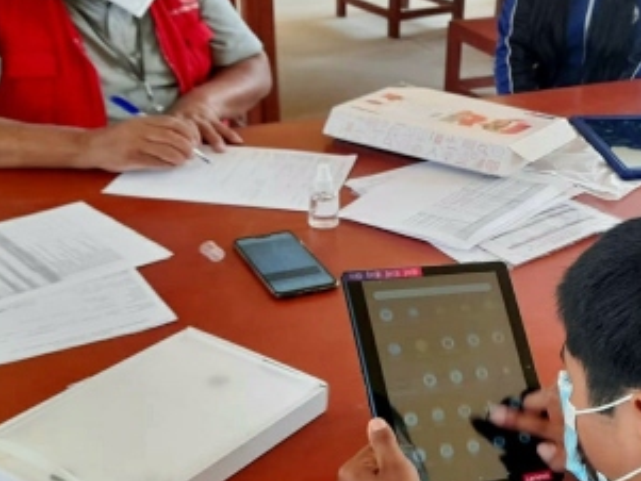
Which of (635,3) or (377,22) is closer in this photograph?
(635,3)

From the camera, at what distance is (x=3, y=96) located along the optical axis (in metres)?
1.57

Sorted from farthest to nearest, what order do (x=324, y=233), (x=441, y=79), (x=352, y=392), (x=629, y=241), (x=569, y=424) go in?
(x=441, y=79)
(x=324, y=233)
(x=352, y=392)
(x=569, y=424)
(x=629, y=241)

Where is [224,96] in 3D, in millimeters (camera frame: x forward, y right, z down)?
(1712, -174, -268)

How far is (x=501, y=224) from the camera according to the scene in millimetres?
1197

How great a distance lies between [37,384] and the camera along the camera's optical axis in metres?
0.93

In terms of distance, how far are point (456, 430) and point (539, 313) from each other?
0.25m

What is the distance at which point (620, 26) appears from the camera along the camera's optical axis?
2074 mm

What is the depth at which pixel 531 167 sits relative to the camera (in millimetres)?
1366

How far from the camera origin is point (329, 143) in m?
1.47

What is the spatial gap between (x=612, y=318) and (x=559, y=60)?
168 cm

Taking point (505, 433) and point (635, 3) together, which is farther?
point (635, 3)

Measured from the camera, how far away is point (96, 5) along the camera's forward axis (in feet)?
5.14

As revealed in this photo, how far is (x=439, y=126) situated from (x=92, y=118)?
62 centimetres

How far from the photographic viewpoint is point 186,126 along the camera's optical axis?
1389 mm

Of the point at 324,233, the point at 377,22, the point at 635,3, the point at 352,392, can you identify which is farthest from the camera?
the point at 377,22

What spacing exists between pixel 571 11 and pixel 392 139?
97cm

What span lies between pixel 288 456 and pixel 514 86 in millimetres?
1583

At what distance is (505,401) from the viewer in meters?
0.87

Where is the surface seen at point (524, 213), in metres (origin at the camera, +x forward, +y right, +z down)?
(1.22, 0.28, -0.04)

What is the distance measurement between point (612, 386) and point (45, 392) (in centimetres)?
54

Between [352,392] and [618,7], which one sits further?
[618,7]

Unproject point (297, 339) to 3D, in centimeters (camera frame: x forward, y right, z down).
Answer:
(99, -2, 11)
